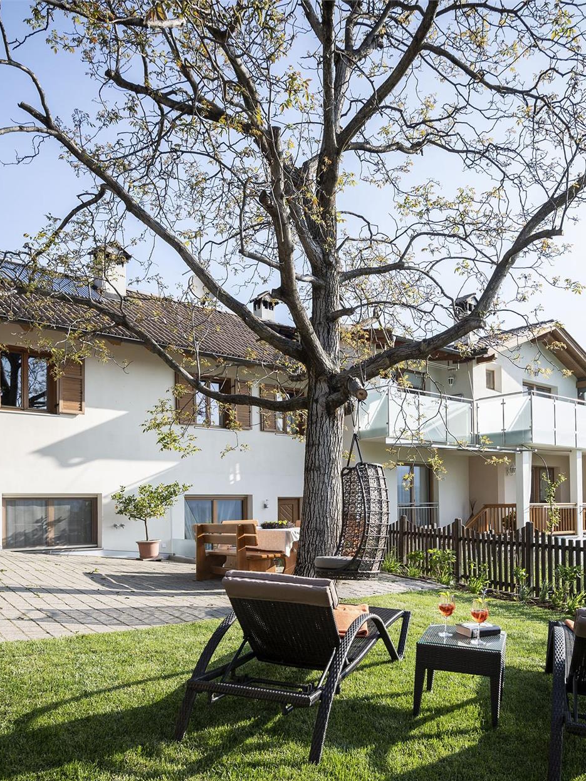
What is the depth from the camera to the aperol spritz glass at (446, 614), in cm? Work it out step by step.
Edges: (445, 592), (443, 633)
Actual size across the view ≈ 33.9 cm
Apparent size = √((445 - 443)² + (633 - 592)²) = 41 px
Focal length ≈ 600 px
Depth = focal length × actual size / apparent size = 600 × 33.9 / 41 = 496.1 cm
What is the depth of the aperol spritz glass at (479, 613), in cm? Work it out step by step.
Edges: (476, 598), (483, 625)
Actual size across the view ≈ 22.3 cm
Apparent size = √((483 - 476)² + (625 - 598)²) = 28 px
Depth = focal length × actual size / apparent size = 600 × 22.3 / 28 = 477.9 cm
